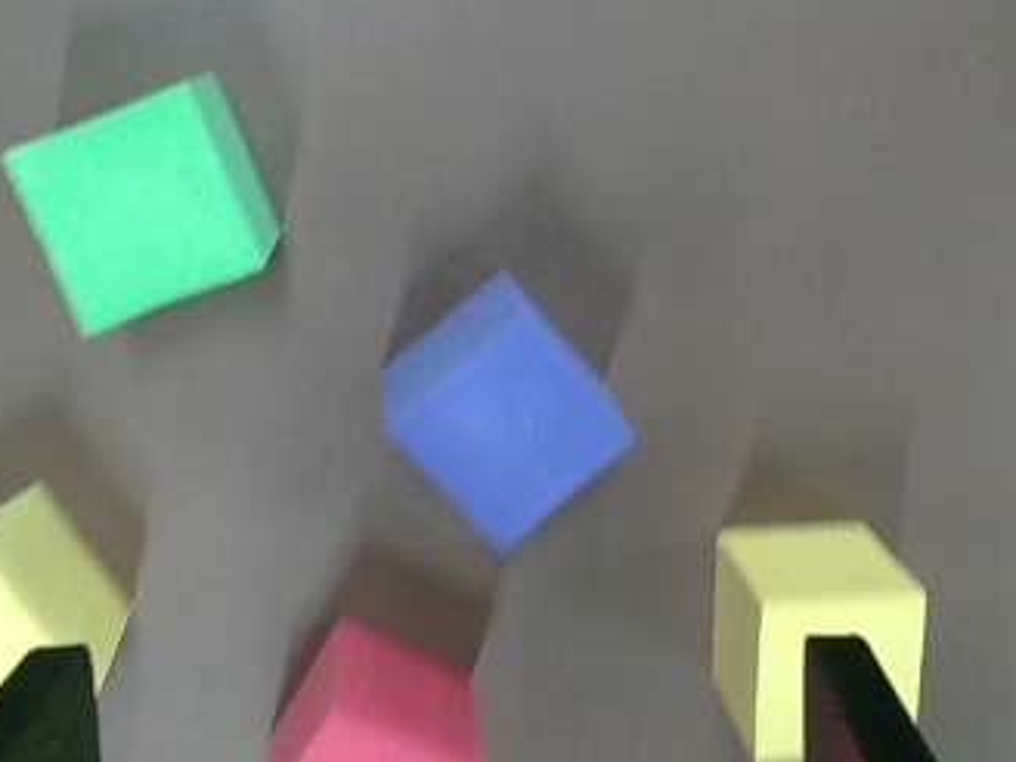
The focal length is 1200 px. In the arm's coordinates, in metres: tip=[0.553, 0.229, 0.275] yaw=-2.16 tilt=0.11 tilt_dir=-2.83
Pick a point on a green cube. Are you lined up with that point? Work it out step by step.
Green cube: at (147, 205)
Going straight down, the gripper lands at: (423, 248)
Error right in the picture ≈ -0.084 m
Error up in the picture ≈ 0.028 m
Picture right, in the arm's axes = (cos(yaw), sin(yaw)) = (cos(-2.16), sin(-2.16)) = (-0.556, -0.831)
Picture up, in the arm's axes = (-sin(yaw), cos(yaw)) = (0.831, -0.556)
Move = error right × picture right + error up × picture up = -0.084 × (-0.556, -0.831) + 0.028 × (0.831, -0.556) = (0.070, 0.054) m
Target = tip + move = (0.553, 0.229) + (0.070, 0.054) = (0.623, 0.283) m
Length of the move = √(0.070² + 0.054²) = 0.088 m
Lined up (within 0.02 m)? 0.088 ≥ 0.02, so no
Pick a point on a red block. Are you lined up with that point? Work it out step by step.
Red block: at (376, 748)
Going straight down, the gripper lands at: (423, 248)
Error right in the picture ≈ -0.022 m
Error up in the picture ≈ -0.160 m
Picture right, in the arm's axes = (cos(yaw), sin(yaw)) = (cos(-2.16), sin(-2.16)) = (-0.556, -0.831)
Picture up, in the arm's axes = (-sin(yaw), cos(yaw)) = (0.831, -0.556)
Move = error right × picture right + error up × picture up = -0.022 × (-0.556, -0.831) + (-0.160) × (0.831, -0.556) = (-0.121, 0.107) m
Target = tip + move = (0.553, 0.229) + (-0.121, 0.107) = (0.432, 0.336) m
Length of the move = √((-0.121)² + 0.107²) = 0.162 m
Lined up (within 0.02 m)? 0.162 ≥ 0.02, so no
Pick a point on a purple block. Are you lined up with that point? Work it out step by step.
Purple block: at (500, 413)
Going straight down, the gripper lands at: (423, 248)
Error right in the picture ≈ 0.023 m
Error up in the picture ≈ -0.044 m
Picture right, in the arm's axes = (cos(yaw), sin(yaw)) = (cos(-2.16), sin(-2.16)) = (-0.556, -0.831)
Picture up, in the arm's axes = (-sin(yaw), cos(yaw)) = (0.831, -0.556)
Move = error right × picture right + error up × picture up = 0.023 × (-0.556, -0.831) + (-0.044) × (0.831, -0.556) = (-0.049, 0.005) m
Target = tip + move = (0.553, 0.229) + (-0.049, 0.005) = (0.504, 0.234) m
Length of the move = √((-0.049)² + 0.005²) = 0.049 m
Lined up (within 0.02 m)? 0.049 ≥ 0.02, so no
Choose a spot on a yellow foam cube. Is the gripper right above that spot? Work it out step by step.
Yellow foam cube: at (794, 583)
Going straight down, the gripper lands at: (423, 248)
Error right in the picture ≈ 0.129 m
Error up in the picture ≈ -0.119 m
Picture right, in the arm's axes = (cos(yaw), sin(yaw)) = (cos(-2.16), sin(-2.16)) = (-0.556, -0.831)
Picture up, in the arm's axes = (-sin(yaw), cos(yaw)) = (0.831, -0.556)
Move = error right × picture right + error up × picture up = 0.129 × (-0.556, -0.831) + (-0.119) × (0.831, -0.556) = (-0.171, -0.041) m
Target = tip + move = (0.553, 0.229) + (-0.171, -0.041) = (0.382, 0.188) m
Length of the move = √((-0.171)² + (-0.041)²) = 0.176 m
Lined up (within 0.02 m)? 0.176 ≥ 0.02, so no
